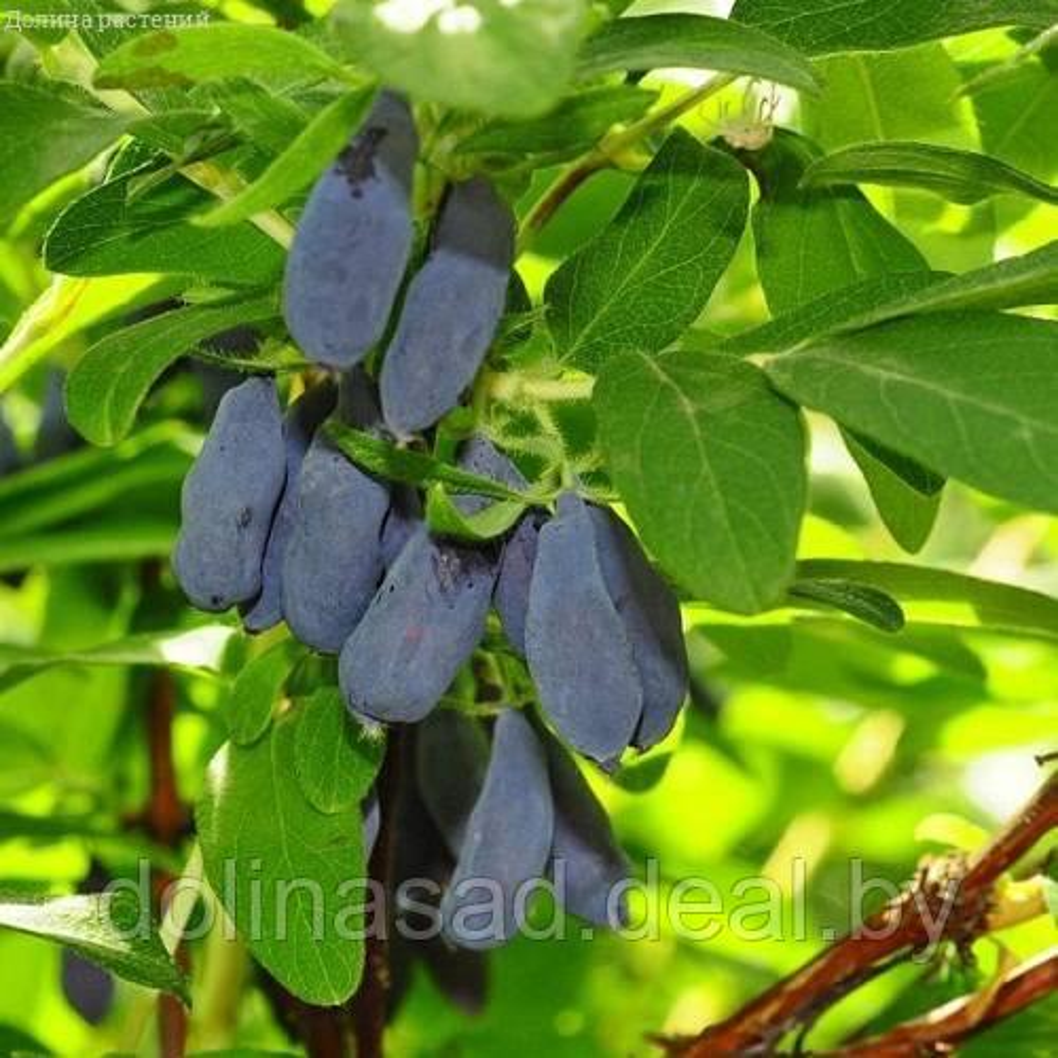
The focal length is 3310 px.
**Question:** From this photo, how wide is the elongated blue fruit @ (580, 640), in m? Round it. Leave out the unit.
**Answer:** 0.01

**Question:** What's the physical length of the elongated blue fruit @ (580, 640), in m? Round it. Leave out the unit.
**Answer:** 0.03

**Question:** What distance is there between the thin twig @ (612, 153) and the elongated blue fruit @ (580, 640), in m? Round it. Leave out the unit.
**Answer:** 0.07

